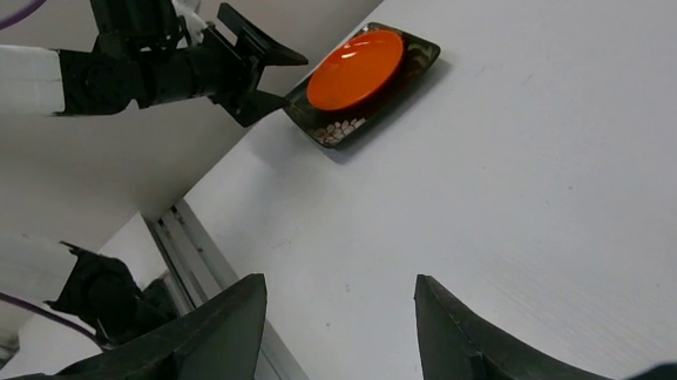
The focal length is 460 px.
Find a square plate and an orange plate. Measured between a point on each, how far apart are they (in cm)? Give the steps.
Square plate: pixel (329, 129), depth ≈ 60.5 cm
Orange plate: pixel (352, 74), depth ≈ 64.5 cm
Difference across the image ≈ 9.1 cm
Depth difference = 64.5 - 60.5 = 4.0 cm
Total distance = √(difference across the image² + depth difference²) = √(9.1² + 4.0²) = 9.9 cm
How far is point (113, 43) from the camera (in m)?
0.45
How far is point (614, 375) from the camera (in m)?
0.30
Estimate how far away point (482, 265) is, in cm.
39.3
